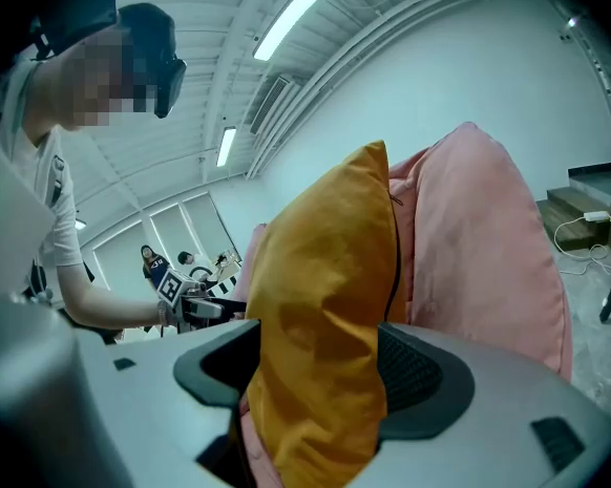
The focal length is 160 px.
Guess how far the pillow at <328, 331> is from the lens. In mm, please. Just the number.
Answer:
120
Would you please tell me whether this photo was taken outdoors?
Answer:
No, it was taken indoors.
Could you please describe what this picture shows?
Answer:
A gripper's dark jaws are around a mustard-yellow pillow beside pink ones, while a person wearing a headset and a white short-sleeved top stands on the left in a bright indoor room with other people in the background.
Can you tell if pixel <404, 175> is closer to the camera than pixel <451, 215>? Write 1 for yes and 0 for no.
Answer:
0
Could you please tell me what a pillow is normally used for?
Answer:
A pillow is normally used for resting the head or supporting the body comfortably.
